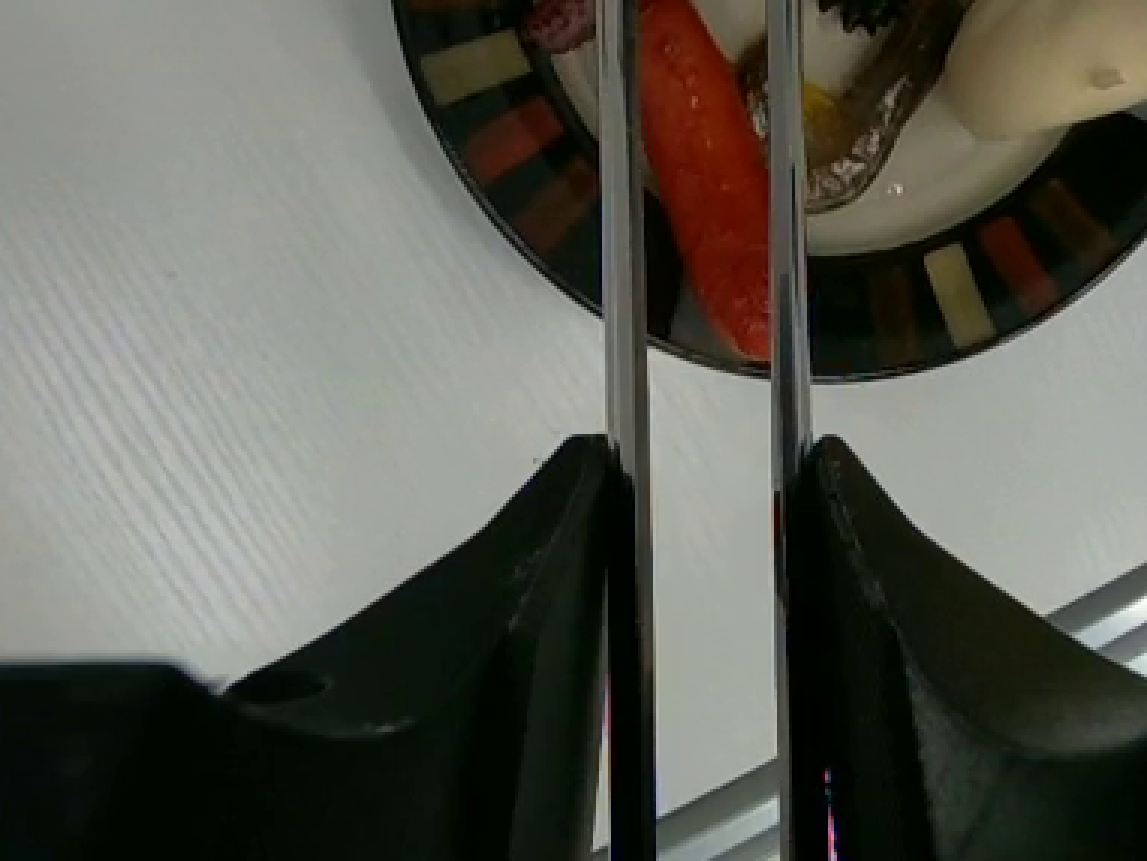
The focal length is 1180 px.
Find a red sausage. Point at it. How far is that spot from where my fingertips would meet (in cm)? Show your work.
Where the fingertips would meet: pixel (706, 466), depth ≈ 14.9 cm
Red sausage: pixel (705, 161), depth ≈ 28.2 cm
Ahead = object depth − fingertip depth = 28.2 − 14.9 = 13.3 cm
Right of the fingertips ≈ 0.1 cm
Down from the fingertips ≈ -5.6 cm
Distance = √(ahead² + right² + down²) = √(13.3² + 0.1² + (-5.6)²) = 14.4 cm
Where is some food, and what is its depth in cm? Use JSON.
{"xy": [1082, 34], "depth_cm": 26.1}
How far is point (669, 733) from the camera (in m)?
0.362
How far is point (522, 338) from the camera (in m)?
0.324
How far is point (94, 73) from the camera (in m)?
0.290
